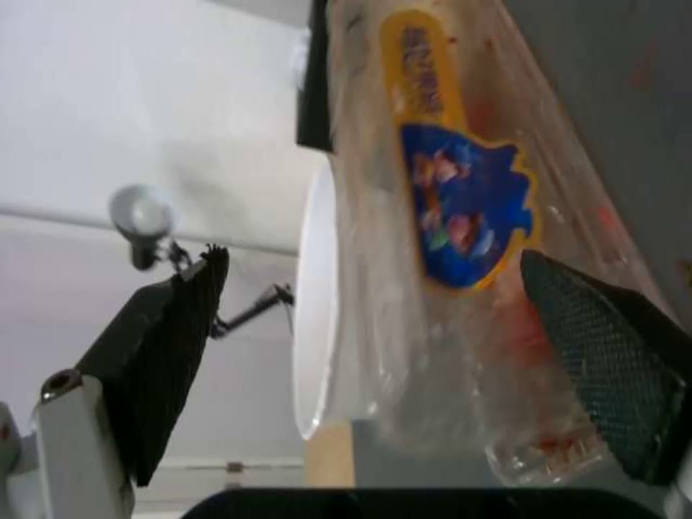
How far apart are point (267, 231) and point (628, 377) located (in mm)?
1043

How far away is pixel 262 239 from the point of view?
1.094 m

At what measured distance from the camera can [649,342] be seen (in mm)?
74

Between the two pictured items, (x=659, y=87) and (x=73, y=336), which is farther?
(x=73, y=336)

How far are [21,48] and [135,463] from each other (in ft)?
2.998

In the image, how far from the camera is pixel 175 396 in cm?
9.1

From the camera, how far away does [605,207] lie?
169 millimetres

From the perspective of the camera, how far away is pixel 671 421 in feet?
0.221

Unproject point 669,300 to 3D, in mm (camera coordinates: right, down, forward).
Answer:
(132, 13, 141)

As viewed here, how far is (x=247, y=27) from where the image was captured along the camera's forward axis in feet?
2.291

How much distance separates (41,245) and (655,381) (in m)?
1.307

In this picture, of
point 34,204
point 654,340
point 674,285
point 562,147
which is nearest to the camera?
point 654,340

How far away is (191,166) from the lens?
89.5 centimetres

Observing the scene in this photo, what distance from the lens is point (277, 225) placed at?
1.061 metres

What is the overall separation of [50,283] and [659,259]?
1.306m

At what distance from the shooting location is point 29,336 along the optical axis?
0.995m

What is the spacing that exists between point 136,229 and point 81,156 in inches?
10.52

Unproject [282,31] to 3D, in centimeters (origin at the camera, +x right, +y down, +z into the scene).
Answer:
(-13.1, -34.8, 71.2)

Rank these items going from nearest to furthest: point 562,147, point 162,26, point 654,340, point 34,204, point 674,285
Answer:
1. point 654,340
2. point 674,285
3. point 562,147
4. point 162,26
5. point 34,204

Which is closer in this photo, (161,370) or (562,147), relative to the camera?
(161,370)

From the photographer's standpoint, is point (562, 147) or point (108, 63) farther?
point (108, 63)

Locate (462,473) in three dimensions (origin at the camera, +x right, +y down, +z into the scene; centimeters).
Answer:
(8.4, 11.7, 25.2)

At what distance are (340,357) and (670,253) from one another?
0.215 meters
